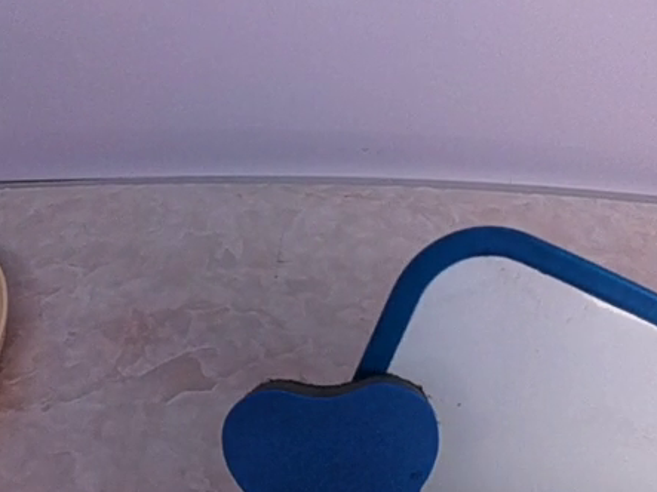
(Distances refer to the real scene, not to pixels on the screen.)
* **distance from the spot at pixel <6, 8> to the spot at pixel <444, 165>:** 409 mm
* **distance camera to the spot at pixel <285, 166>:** 466 mm
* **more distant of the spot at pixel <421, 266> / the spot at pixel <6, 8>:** the spot at pixel <6, 8>
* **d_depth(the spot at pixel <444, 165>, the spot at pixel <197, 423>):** 215 mm
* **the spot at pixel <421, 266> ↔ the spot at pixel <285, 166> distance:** 371 mm
